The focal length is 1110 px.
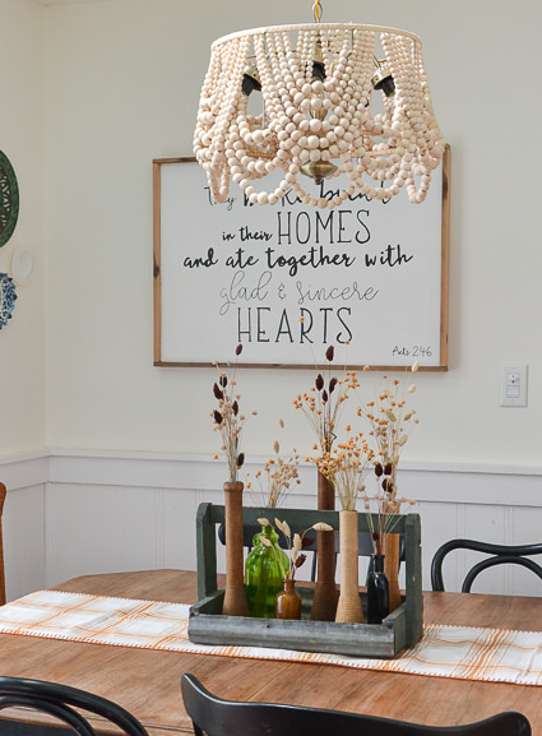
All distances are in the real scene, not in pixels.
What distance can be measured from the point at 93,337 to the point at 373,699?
2234 millimetres

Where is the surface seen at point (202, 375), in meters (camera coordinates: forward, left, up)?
(3.67, 0.23, -0.03)

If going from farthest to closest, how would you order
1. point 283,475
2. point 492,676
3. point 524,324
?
1. point 524,324
2. point 283,475
3. point 492,676

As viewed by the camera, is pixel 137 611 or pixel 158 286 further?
pixel 158 286

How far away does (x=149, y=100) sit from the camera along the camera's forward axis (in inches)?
146

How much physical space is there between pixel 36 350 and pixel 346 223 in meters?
1.15

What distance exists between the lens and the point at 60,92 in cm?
381

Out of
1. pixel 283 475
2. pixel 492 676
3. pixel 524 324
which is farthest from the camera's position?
pixel 524 324

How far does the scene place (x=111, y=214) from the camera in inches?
148

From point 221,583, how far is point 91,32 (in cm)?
203

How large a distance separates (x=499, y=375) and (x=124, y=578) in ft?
4.32

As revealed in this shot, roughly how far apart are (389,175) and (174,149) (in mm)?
1732

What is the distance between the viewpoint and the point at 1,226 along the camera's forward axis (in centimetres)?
356

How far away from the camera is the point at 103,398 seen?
379cm

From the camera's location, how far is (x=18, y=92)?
368cm

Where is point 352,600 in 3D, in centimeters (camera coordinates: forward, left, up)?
(209, -16, -44)

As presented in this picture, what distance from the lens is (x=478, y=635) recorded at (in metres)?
2.22

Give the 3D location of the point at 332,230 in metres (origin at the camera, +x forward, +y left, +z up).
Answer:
(3.51, -0.19, 0.43)

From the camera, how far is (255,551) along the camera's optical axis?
2.26 metres

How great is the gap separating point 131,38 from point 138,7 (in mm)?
101

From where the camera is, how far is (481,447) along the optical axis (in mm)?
3378

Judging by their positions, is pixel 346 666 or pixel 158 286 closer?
pixel 346 666
